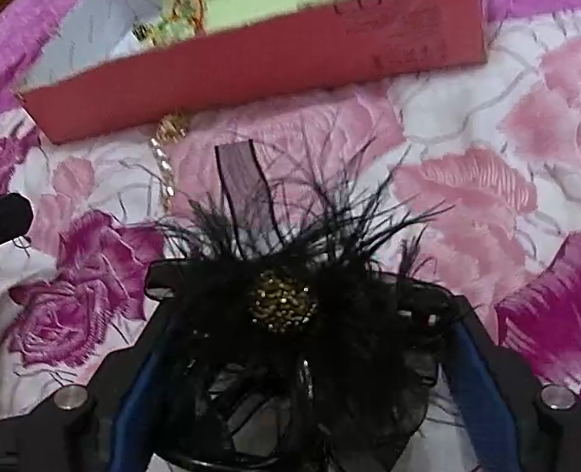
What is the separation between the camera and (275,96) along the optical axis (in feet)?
0.744

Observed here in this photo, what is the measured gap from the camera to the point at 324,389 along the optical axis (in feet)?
0.325

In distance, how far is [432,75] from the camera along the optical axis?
0.649 ft

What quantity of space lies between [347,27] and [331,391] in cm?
15.2

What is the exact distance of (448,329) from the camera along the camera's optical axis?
0.103 m

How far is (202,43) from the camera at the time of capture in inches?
7.88

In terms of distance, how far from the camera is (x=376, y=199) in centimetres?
15.9

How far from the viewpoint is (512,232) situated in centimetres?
13.9

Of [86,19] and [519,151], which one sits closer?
[519,151]

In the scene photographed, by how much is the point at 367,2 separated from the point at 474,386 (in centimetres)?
15.4

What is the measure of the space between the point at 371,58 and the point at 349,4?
3.1 cm

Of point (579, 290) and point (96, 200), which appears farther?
point (96, 200)

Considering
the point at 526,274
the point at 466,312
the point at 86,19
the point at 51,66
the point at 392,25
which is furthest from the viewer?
the point at 86,19

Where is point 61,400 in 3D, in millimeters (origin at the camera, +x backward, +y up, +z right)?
(-76, -31, -42)

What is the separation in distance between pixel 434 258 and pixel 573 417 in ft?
0.272

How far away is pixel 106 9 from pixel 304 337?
345mm

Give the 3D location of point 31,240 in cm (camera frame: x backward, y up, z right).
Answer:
(-22.6, -0.6, -13.8)

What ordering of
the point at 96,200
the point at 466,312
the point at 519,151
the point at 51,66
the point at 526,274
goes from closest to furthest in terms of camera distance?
the point at 466,312 → the point at 526,274 → the point at 519,151 → the point at 96,200 → the point at 51,66

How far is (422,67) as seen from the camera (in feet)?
0.659

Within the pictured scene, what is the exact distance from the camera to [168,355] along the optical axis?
10.0cm

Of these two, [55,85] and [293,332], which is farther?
[55,85]

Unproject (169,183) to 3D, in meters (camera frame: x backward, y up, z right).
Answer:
(-0.213, 0.024, -0.056)

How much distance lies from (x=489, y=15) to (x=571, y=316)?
0.556 feet
